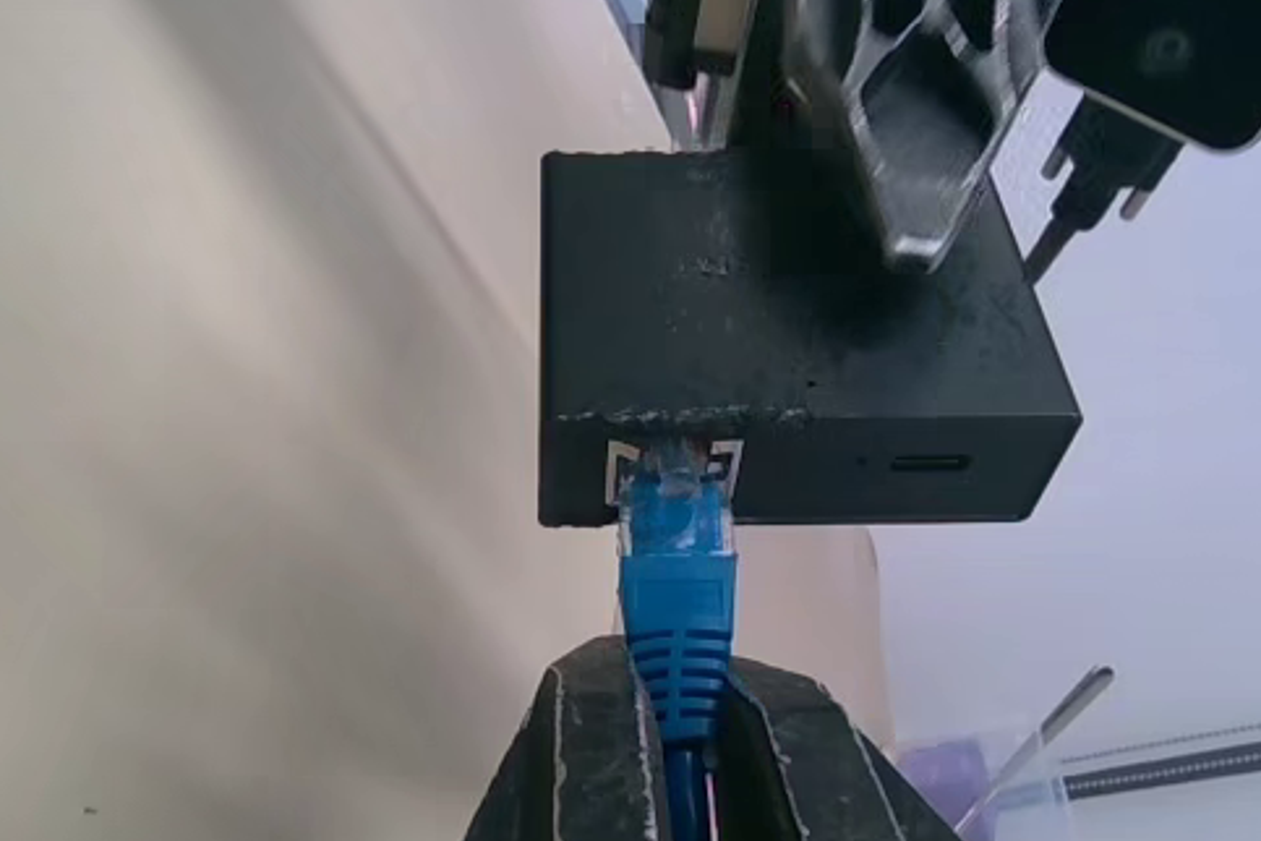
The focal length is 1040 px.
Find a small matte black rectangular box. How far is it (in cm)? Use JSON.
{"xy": [721, 304], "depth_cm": 10.9}
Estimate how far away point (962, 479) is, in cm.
11.0
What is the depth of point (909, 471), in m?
0.108
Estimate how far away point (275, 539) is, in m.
0.220
